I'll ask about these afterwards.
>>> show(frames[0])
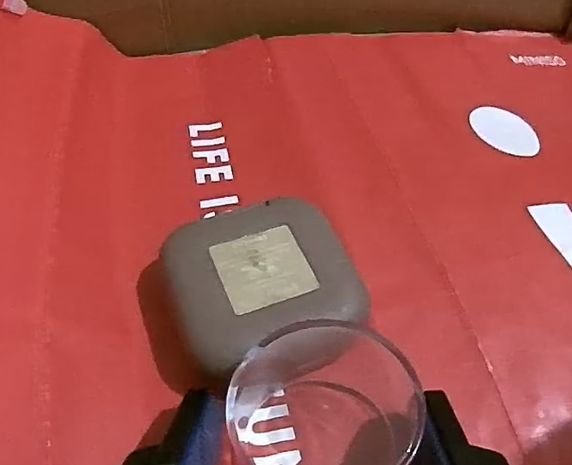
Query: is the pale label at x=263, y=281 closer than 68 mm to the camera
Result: no
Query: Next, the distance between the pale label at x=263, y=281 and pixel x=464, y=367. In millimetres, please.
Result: roughly 59 mm
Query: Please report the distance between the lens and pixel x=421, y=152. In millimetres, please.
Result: roughly 190 mm
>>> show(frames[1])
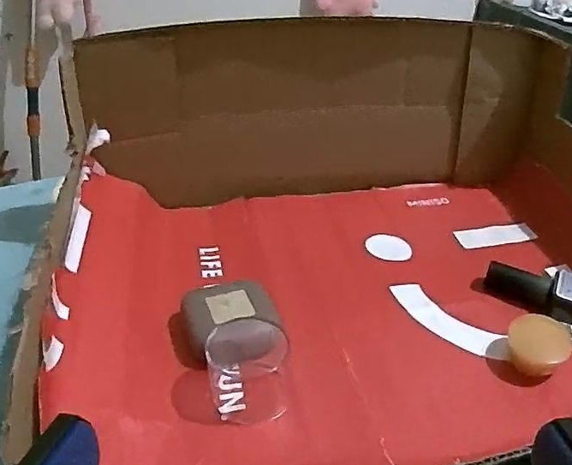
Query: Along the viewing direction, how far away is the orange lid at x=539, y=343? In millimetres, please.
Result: roughly 251 mm
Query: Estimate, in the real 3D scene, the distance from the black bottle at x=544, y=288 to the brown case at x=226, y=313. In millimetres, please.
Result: roughly 188 mm
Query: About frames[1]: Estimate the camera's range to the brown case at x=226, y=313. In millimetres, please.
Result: roughly 269 mm
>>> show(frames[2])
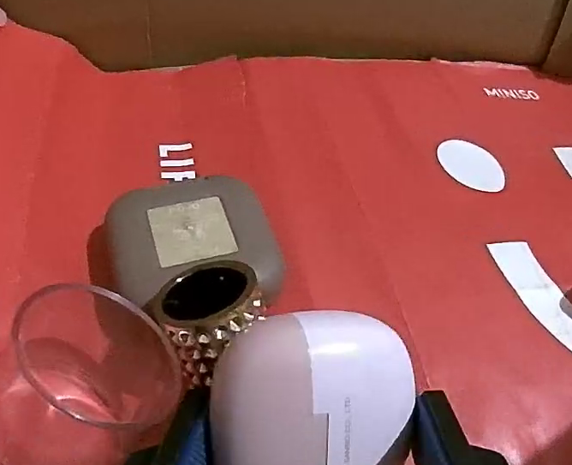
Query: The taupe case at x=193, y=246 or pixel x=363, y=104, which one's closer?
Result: the taupe case at x=193, y=246
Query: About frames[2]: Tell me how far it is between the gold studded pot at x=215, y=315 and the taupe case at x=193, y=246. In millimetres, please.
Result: roughly 26 mm
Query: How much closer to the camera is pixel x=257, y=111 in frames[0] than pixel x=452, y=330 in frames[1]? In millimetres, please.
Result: 79 mm
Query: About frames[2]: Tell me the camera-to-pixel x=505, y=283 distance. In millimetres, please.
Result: roughly 171 mm
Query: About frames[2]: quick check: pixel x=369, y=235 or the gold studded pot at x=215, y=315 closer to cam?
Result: the gold studded pot at x=215, y=315
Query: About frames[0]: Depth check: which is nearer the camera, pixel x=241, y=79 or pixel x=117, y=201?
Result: pixel x=117, y=201
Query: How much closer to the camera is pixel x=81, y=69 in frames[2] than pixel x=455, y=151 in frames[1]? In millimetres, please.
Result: 201 mm
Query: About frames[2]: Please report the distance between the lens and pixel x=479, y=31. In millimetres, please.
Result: roughly 249 mm
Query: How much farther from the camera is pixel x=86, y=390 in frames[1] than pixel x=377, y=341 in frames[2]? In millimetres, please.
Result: 116 mm
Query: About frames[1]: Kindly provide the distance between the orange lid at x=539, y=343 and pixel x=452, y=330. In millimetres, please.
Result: roughly 50 mm
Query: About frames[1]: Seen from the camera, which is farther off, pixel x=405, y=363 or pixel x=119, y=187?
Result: pixel x=119, y=187
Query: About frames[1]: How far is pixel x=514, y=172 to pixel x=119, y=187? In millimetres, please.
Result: roughly 321 mm
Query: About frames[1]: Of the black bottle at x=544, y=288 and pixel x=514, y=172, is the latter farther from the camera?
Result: yes
